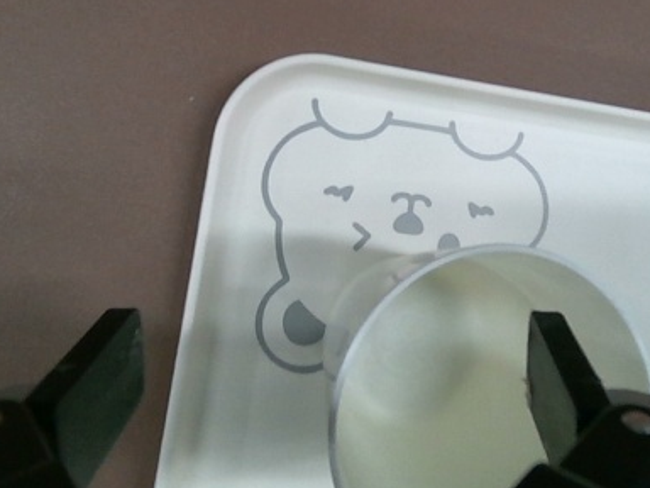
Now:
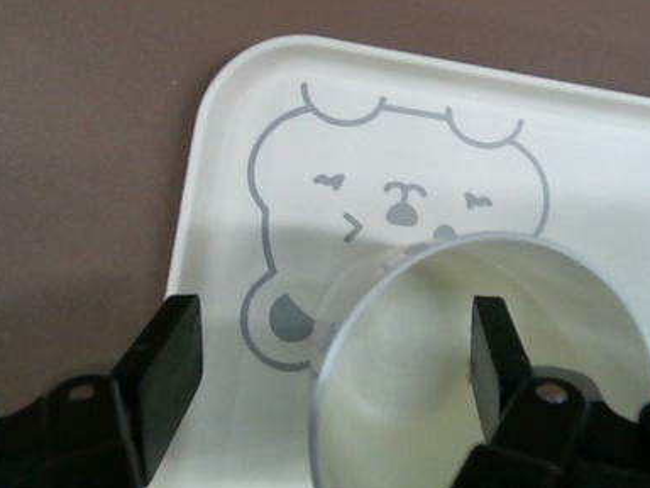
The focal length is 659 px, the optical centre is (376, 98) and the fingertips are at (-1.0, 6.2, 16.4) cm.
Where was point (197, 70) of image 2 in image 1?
[213, 86]
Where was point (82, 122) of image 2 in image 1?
[104, 137]
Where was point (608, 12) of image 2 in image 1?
[605, 29]
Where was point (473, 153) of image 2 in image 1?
[475, 165]
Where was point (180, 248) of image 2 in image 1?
[199, 257]
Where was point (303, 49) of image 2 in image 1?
[315, 67]
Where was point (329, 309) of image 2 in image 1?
[340, 314]
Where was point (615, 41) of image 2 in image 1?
[612, 57]
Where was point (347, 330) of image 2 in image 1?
[361, 337]
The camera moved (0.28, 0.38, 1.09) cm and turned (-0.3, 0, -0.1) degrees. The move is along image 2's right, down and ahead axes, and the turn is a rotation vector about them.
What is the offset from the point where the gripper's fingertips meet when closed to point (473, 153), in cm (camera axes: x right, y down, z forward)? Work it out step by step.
Same point in image 1: (475, 165)
Lens distortion: small
Corrected for the turn = (475, 165) rotated by (0.3, 0, 0.1) degrees = (475, 162)
Shift in y = 162 - 153 = 9 px, too small to triangulate
Depth by eye ≈ 22.4 cm
Right of the camera = (x - centre x) * depth / focal length = (473 - 376) * 22.4 / 659 = 3.3 cm
Down from the camera = (y - centre y) * depth / focal length = (153 - 98) * 22.4 / 659 = 1.9 cm
From the fingertips = (right, down, depth) - fingertips = (3.3, 1.9, 22.4) - (-1.0, 6.2, 16.4) = (4.3, -4.3, 6.0) cm
Would the fingertips close on that exact spot? no
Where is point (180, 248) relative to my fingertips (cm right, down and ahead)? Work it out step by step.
Same point in image 1: (199, 257)
Lens distortion: small
Corrected for the turn = (199, 257) rotated by (0.3, 0, 0.1) degrees = (199, 253)
Shift in x = 199 - 180 = 19 px
Pixels from centre = 199 - 376 = -177 px
Depth = (focal length * move right - pixels from centre * move ahead) / shift = (659 * 0.28 - (-177) * 1.09) / 19 = (184.52 - (-192.93)) / 19 = 377.45 / 19 = 19.9 cm
Right of the camera = (x - centre x) * depth / focal length = (180 - 376) * 19.9 / 659 = -5.9 cm
Down from the camera = (y - centre y) * depth / focal length = (248 - 98) * 19.9 / 659 = 4.5 cm
From the fingertips = (right, down, depth) - fingertips = (-5.9, 4.5, 19.9) - (-1.0, 6.2, 16.4) = (-4.9, -1.7, 3.5) cm
Would the fingertips close on that exact spot? no
